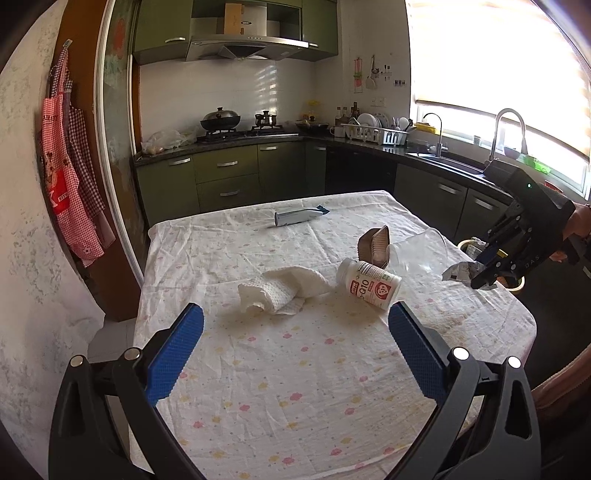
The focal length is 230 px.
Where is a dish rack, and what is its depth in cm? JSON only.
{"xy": [373, 131], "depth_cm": 133.3}
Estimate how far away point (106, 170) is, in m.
0.641
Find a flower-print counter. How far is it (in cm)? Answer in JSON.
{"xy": [296, 369], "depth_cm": 20.6}
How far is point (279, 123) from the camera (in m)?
1.961
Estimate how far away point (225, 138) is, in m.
1.498
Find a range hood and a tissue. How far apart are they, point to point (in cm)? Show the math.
Range hood: at (246, 50), depth ≈ 128.2 cm
Tissue: at (273, 292), depth ≈ 26.2 cm
Gap across the image ≈ 162.0 cm
Depth gap = 128.2 - 26.2 = 102.0 cm
Straight-line distance = √(gap across the image² + depth gap²) = √(162.0² + 102.0²) = 191.4 cm
